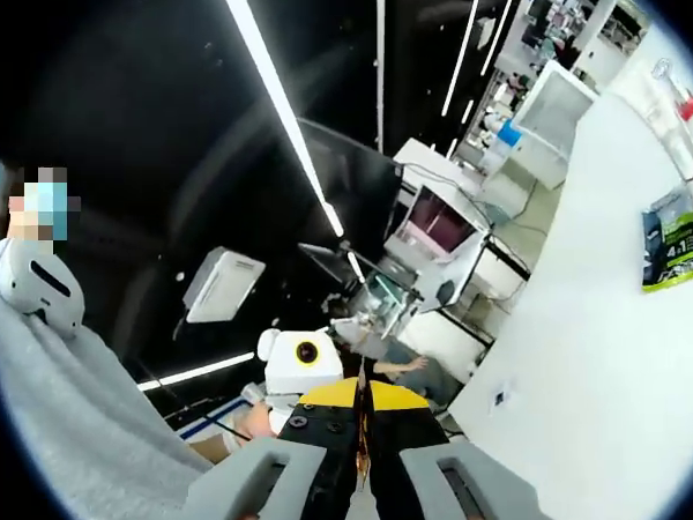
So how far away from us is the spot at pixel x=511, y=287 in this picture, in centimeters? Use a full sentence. The estimated depth of the spot at pixel x=511, y=287 from the camera is 169.4 centimeters.
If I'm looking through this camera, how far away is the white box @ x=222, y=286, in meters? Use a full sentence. The estimated depth of the white box @ x=222, y=286 from the camera is 2.394 meters.
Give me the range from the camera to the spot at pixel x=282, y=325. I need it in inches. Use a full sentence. Measured from the camera, the spot at pixel x=282, y=325 is 182.5 inches away.
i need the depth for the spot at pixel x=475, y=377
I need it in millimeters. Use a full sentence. The camera sees the spot at pixel x=475, y=377 at a depth of 426 millimeters.
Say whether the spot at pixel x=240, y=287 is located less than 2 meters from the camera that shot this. no
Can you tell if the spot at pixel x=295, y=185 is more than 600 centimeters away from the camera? no
